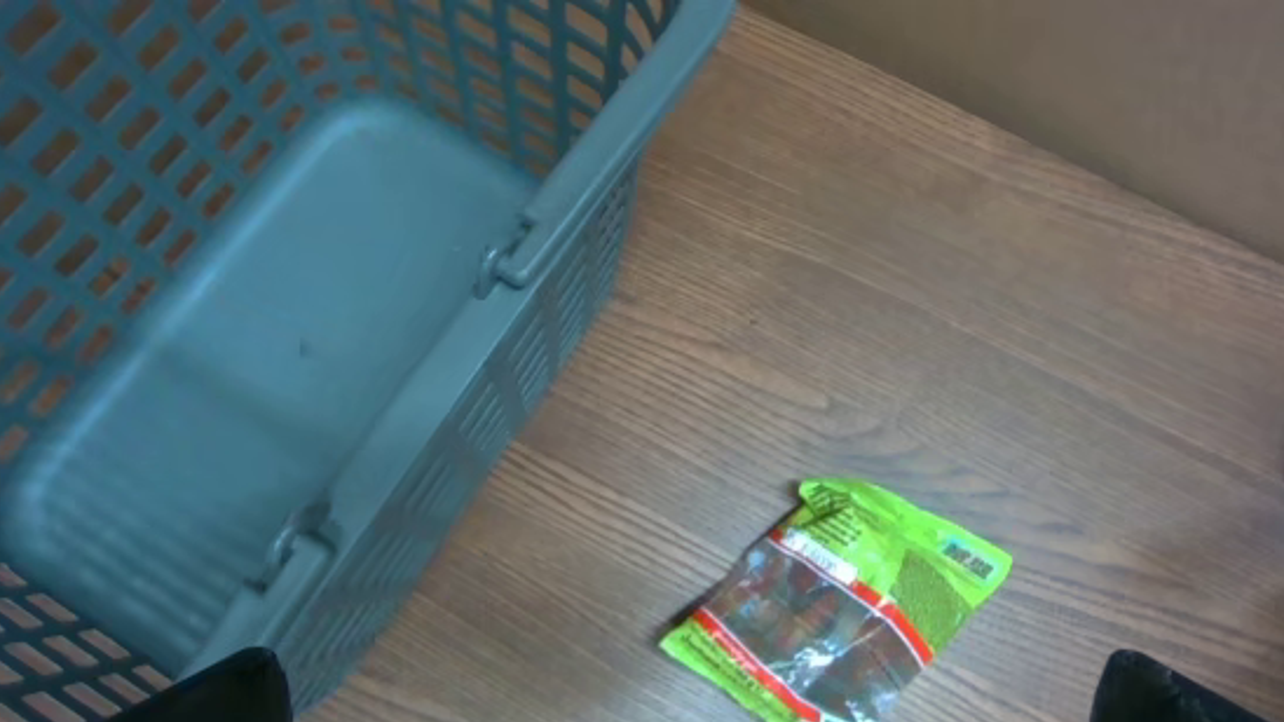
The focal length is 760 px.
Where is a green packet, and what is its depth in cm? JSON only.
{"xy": [854, 589], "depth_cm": 44.3}
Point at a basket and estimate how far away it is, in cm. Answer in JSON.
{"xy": [282, 198], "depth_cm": 50.8}
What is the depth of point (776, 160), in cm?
55.3
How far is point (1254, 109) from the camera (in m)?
0.47
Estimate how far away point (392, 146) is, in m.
0.52
